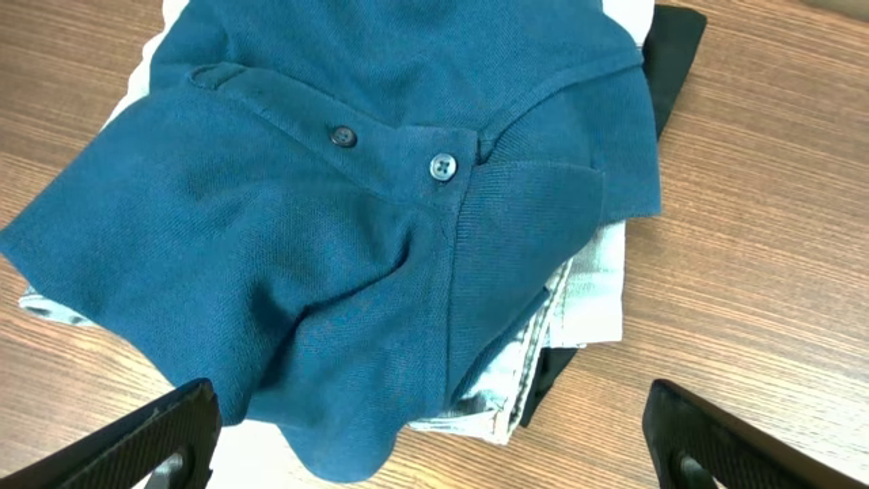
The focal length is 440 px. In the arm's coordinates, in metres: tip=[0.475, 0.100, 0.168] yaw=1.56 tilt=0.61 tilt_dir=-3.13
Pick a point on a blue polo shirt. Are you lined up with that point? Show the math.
Blue polo shirt: pixel (340, 231)
Spot straight below the gripper: (435, 365)
Gap right in the image ≈ -0.037 m
Gap up in the image ≈ 0.050 m
Image right, in the arm's axes = (cos(yaw), sin(yaw)) = (cos(1.56), sin(1.56)) = (0.011, 1.000)
Image up, in the arm's axes = (-sin(yaw), cos(yaw)) = (-1.000, 0.011)
Move = gap right × image right + gap up × image up = -0.037 × (0.011, 1.000) + 0.050 × (-1.000, 0.011) = (-0.050, -0.036) m
New position = tip + move = (0.475, 0.100) + (-0.050, -0.036) = (0.425, 0.064) m
Distance to move = √((-0.050)² + (-0.036)²) = 0.062 m
Lined up (within 0.02 m)? 0.062 ≥ 0.02, so no
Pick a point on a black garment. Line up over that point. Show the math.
Black garment: pixel (672, 55)
Spot straight below the gripper: (435, 365)
Gap right in the image ≈ 0.129 m
Gap up in the image ≈ 0.161 m
Image right, in the arm's axes = (cos(yaw), sin(yaw)) = (cos(1.56), sin(1.56)) = (0.011, 1.000)
Image up, in the arm's axes = (-sin(yaw), cos(yaw)) = (-1.000, 0.011)
Move = gap right × image right + gap up × image up = 0.129 × (0.011, 1.000) + 0.161 × (-1.000, 0.011) = (-0.160, 0.131) m
New position = tip + move = (0.475, 0.100) + (-0.160, 0.131) = (0.315, 0.231) m
Distance to move = √((-0.160)² + 0.131²) = 0.207 m
Lined up before moving (within 0.02 m)? 0.207 ≥ 0.02, so no
